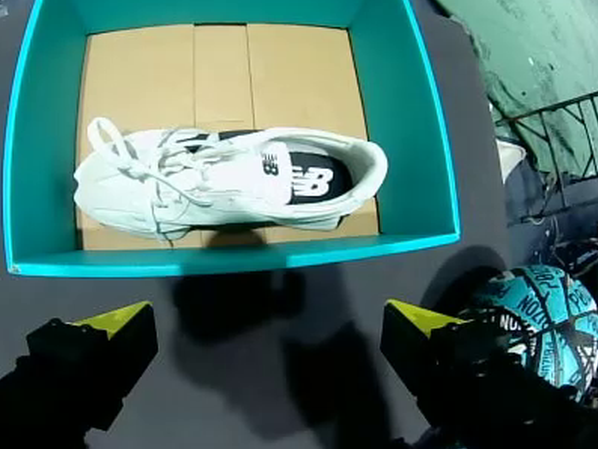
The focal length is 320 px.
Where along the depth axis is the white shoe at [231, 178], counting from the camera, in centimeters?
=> 23.9 centimeters
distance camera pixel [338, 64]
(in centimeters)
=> 37.8 centimeters
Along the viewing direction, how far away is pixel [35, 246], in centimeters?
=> 19.7 centimeters
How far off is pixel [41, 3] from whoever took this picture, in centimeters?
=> 16.0 centimeters
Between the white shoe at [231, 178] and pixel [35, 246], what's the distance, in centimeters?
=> 17.8 centimeters
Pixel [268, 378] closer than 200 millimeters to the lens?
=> no
